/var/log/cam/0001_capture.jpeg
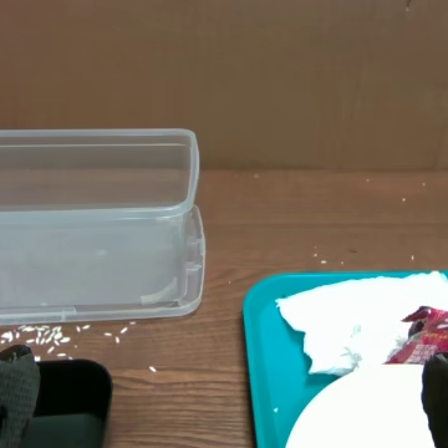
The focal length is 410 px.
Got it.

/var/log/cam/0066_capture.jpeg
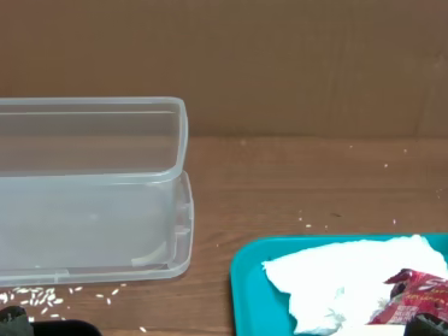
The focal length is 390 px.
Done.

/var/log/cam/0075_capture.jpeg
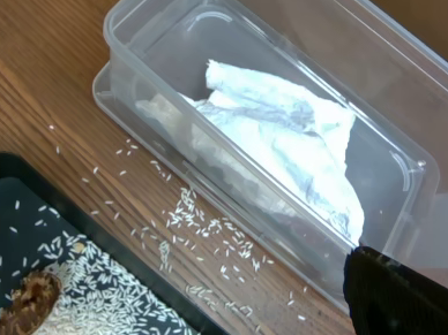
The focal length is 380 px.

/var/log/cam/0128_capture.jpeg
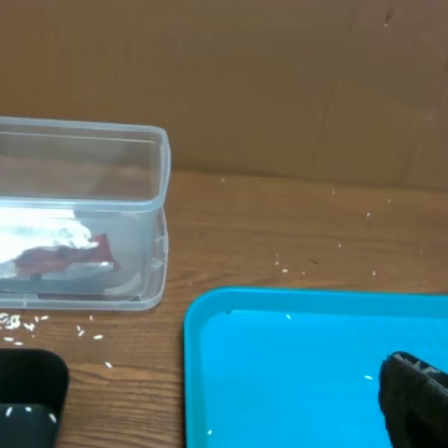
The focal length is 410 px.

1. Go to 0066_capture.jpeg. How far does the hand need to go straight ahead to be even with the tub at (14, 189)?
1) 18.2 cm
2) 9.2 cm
1
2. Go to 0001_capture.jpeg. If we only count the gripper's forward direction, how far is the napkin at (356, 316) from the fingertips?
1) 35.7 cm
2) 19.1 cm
2
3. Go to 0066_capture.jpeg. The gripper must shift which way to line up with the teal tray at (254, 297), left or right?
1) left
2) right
2
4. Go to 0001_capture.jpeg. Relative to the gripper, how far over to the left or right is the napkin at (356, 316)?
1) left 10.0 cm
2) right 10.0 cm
2
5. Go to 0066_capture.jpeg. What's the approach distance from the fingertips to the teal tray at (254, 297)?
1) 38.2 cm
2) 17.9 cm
2
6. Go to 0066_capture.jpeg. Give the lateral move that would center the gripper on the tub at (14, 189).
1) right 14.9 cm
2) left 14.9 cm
2
